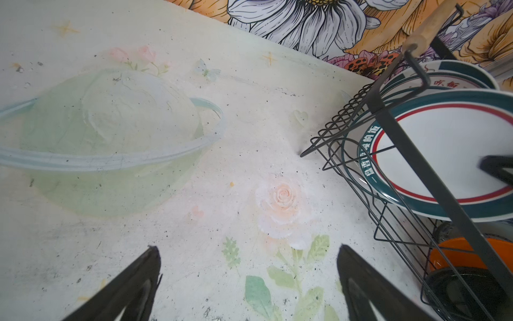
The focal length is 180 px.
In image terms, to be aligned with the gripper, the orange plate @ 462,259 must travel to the left.
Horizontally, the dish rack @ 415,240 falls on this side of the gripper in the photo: right
